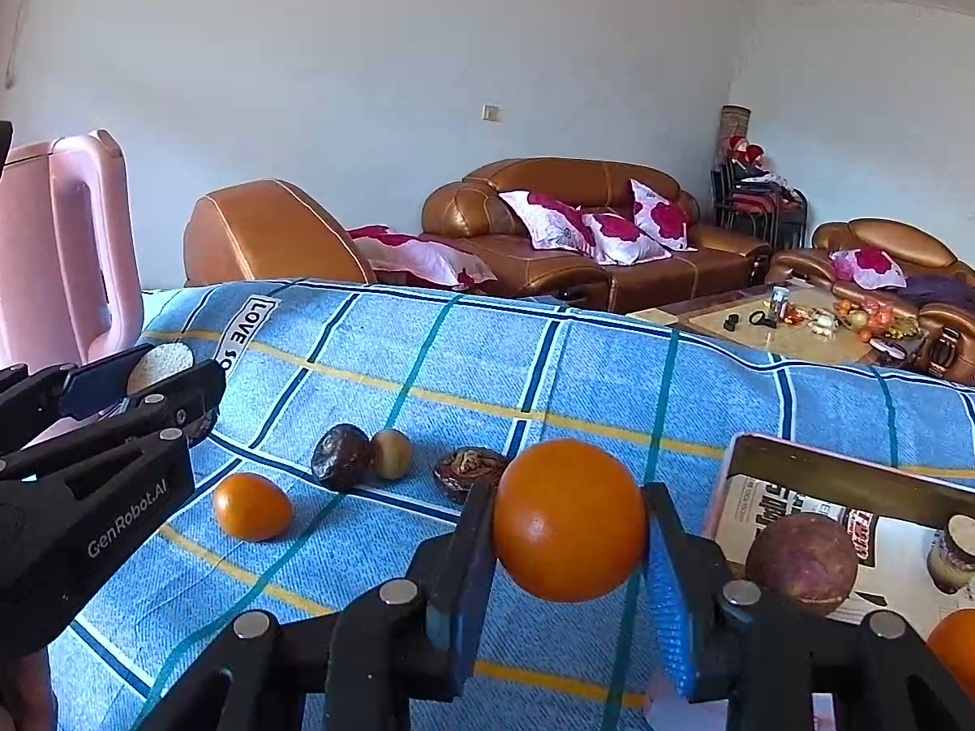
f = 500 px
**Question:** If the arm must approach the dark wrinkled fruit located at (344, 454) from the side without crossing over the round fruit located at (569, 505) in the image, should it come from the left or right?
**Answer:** Left

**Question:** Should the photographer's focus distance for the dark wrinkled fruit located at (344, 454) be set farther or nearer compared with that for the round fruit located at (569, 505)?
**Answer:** Farther

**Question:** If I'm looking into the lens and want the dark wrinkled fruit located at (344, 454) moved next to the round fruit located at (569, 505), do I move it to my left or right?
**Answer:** Left

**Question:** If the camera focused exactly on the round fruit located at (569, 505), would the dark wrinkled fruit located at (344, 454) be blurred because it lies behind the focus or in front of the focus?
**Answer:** Behind the focus

